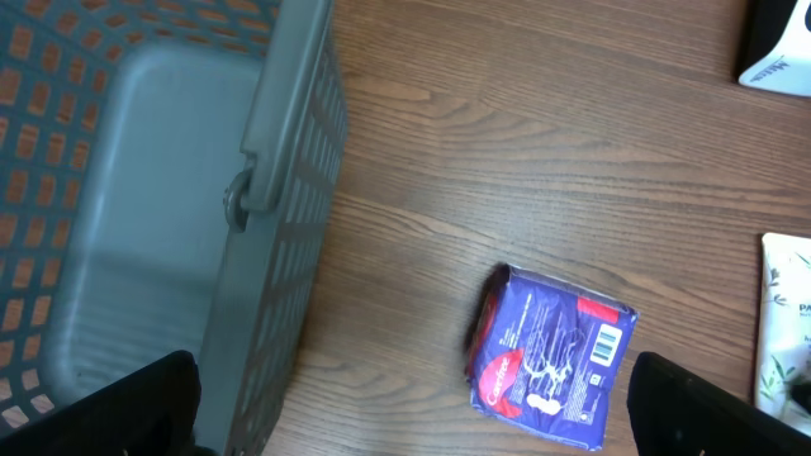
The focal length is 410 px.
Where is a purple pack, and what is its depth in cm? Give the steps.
Pixel: (553, 333)
Endpoints: (526, 430), (569, 284)
Apparent size = sqrt((569 - 526)**2 + (430 - 284)**2) = 152 px
True size ~ 13.0 cm
Distance from the camera = focal length * true size / apparent size = 410 * 13.0 / 152 = 35.1 cm
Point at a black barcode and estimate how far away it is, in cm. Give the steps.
Pixel: (610, 335)
Endpoints: (600, 364), (612, 326)
Apparent size = sqrt((612 - 600)**2 + (364 - 326)**2) = 40 px
True size ~ 3.3 cm
Distance from the camera = focal length * true size / apparent size = 410 * 3.3 / 40 = 33.8 cm
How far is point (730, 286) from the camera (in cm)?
40.0
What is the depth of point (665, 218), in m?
0.40
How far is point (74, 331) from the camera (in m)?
0.41
